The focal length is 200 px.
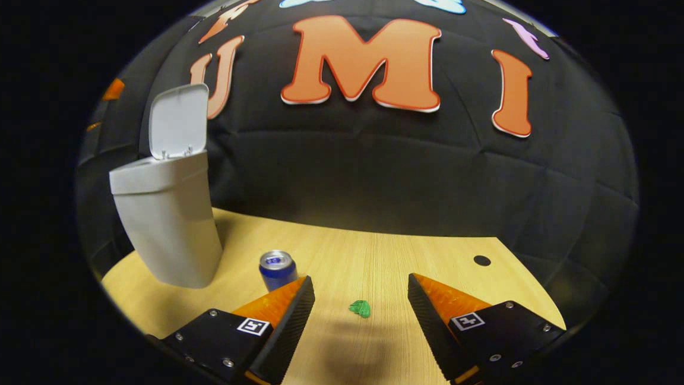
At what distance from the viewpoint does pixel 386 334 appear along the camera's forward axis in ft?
0.745

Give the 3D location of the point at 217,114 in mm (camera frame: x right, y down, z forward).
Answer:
(-376, -263, 429)

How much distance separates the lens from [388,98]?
0.364 m

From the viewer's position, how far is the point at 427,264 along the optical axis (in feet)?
1.349

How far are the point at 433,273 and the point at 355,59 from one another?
59.7 cm

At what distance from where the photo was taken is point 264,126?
438mm

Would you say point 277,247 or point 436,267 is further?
point 277,247

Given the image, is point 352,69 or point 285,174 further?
point 285,174

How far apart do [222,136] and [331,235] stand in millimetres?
473

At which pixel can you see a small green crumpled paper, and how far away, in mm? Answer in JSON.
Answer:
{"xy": [360, 308], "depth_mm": 285}

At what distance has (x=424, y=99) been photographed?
1.151 ft

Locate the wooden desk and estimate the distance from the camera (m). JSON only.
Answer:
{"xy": [389, 257], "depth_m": 0.443}

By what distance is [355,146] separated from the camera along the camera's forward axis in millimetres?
434

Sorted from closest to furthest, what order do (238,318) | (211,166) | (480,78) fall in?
(238,318) → (480,78) → (211,166)

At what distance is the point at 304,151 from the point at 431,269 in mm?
460

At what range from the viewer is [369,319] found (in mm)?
262

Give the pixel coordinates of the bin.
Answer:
(169, 221)

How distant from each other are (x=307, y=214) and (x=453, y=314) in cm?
51.9

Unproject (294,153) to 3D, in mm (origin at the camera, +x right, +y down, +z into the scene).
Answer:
(-123, -113, 466)

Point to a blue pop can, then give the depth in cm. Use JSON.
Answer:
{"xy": [278, 268], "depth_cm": 24.1}

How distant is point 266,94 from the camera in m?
0.394
